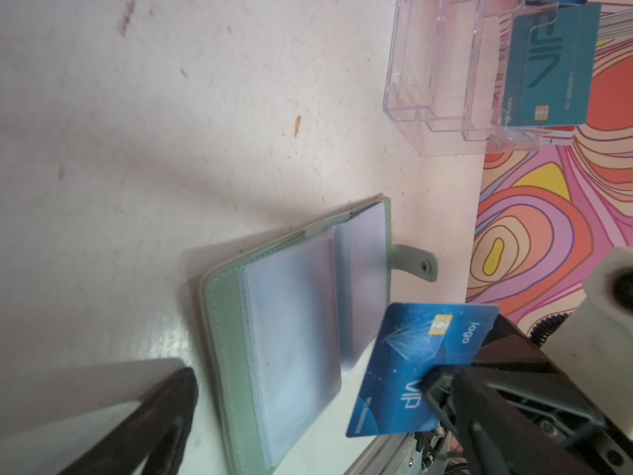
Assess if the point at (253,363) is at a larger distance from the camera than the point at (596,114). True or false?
false

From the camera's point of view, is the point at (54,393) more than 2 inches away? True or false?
true

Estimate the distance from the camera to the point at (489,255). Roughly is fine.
The depth is 27 inches.

